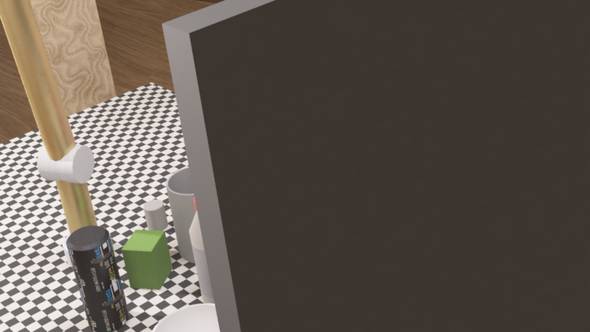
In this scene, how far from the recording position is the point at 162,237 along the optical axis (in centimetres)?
120.1

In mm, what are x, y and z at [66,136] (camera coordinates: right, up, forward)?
(-303, 39, 1175)

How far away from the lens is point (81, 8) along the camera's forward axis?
228.1cm

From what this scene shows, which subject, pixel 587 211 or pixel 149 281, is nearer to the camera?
pixel 587 211

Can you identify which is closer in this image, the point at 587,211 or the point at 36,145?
the point at 587,211

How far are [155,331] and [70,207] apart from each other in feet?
0.849

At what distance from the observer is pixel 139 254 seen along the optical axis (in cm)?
117.6

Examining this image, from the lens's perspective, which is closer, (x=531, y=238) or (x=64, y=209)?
(x=531, y=238)

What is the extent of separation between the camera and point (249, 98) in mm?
393

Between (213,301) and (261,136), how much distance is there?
2.536 ft

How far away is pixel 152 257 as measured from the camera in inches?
46.20

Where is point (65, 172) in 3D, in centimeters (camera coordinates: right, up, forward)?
(-30.6, -0.8, 118.5)

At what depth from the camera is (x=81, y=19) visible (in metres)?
2.289

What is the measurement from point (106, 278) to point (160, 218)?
9.30 inches

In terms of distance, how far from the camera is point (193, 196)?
119.0 cm

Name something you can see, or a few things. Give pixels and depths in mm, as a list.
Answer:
- cylinder (155, 215): 1314 mm
- block (147, 259): 1177 mm
- can (98, 278): 1087 mm

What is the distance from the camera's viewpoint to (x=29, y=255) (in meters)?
1.308

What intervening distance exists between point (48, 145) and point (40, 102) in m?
0.067
